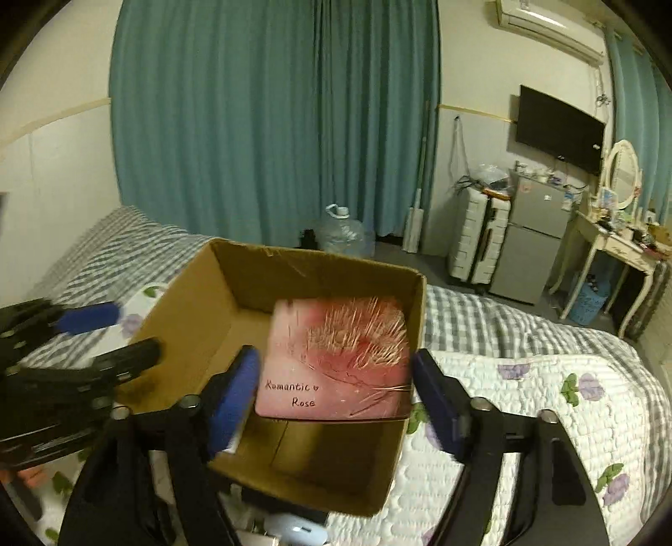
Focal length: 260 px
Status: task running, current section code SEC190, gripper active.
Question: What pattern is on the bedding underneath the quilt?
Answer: Grey and white checks

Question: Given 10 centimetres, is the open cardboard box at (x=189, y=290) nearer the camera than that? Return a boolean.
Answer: false

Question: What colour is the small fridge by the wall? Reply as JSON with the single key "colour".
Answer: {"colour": "grey"}

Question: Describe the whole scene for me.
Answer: A gripper holds a pinkish-red square item over an open cardboard box on a bed. Behind the bed are long curtains, a suitcase, a small fridge and a wall-mounted TV. A dressing table with an oval mirror stands on the right, and an air conditioner is mounted high on the wall.

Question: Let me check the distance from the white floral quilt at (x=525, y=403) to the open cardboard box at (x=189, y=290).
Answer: Somewhere around 37.4 centimetres.

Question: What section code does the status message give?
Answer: SEC190

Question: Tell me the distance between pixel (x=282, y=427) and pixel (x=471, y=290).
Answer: approx 168.5 centimetres

